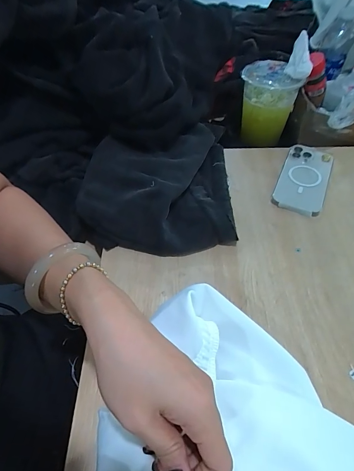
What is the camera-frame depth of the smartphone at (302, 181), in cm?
51.3
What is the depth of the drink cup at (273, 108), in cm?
61.7
